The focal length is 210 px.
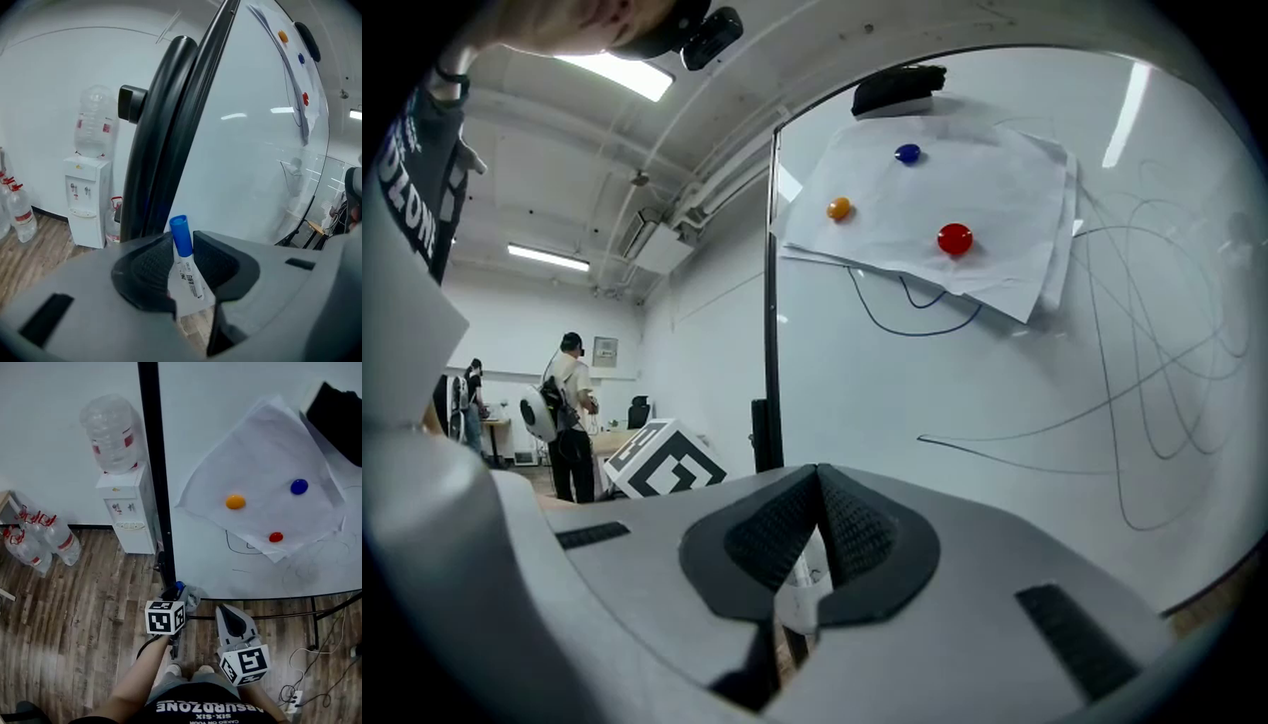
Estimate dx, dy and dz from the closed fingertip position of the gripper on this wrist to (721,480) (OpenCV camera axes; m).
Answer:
(-0.066, 0.037, 0.035)

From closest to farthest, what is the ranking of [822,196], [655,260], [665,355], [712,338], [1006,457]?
[1006,457], [822,196], [712,338], [655,260], [665,355]

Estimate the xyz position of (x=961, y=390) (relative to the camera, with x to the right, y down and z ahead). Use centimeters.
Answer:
(11.3, 2.4, 14.9)

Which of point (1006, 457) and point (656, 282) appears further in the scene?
point (656, 282)

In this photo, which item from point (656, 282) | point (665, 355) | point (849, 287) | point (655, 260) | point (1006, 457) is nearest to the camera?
point (1006, 457)

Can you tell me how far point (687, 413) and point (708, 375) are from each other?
72.8cm

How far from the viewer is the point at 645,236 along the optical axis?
6.313 ft

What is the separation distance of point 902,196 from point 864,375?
19.0 cm

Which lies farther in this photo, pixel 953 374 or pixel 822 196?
pixel 822 196

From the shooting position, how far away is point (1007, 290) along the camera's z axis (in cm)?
12.3

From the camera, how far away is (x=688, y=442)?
5.49 inches

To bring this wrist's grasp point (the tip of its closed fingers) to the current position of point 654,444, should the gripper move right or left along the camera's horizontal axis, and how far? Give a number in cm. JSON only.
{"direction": "left", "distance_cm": 10.7}

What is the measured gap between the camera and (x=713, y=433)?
1.987 m

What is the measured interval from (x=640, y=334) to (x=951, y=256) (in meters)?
5.486

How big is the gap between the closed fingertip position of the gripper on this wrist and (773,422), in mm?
153

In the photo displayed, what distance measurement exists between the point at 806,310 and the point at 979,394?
0.619 feet

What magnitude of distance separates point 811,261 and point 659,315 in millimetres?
4191

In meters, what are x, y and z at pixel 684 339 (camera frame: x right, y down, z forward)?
(-1.743, -0.270, 2.520)

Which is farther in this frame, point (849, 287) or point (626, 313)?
point (626, 313)

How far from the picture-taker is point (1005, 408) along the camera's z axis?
129mm

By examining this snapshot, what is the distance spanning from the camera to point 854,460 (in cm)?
19.4

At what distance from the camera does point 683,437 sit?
0.453ft

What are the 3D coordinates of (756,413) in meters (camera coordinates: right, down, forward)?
(-0.076, 0.066, 0.256)

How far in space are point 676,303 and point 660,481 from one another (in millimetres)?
3457

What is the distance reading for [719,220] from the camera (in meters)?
2.293

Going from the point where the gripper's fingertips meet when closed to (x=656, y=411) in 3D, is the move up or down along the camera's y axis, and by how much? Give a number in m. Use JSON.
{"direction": "down", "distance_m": 0.796}

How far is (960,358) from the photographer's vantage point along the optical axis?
0.151 metres
